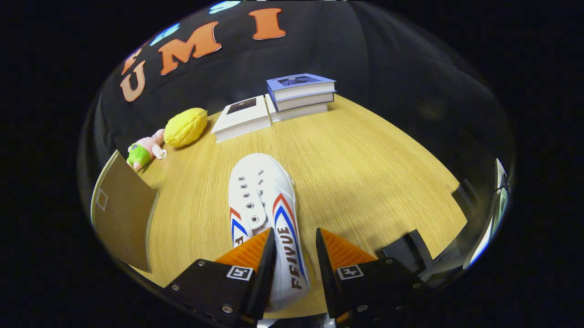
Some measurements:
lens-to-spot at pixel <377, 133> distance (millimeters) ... 269
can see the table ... true
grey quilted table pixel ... no grey quilted table visible
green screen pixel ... green screen not found
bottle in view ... false
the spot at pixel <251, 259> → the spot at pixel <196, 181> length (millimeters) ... 261
